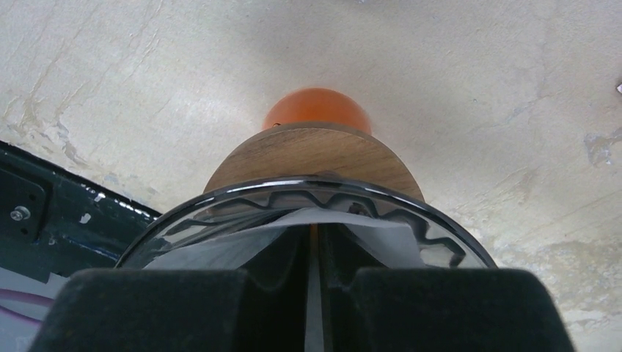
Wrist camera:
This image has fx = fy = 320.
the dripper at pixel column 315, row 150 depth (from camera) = 121mm
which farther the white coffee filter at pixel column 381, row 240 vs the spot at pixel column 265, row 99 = the spot at pixel column 265, row 99
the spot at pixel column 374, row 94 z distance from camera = 251mm
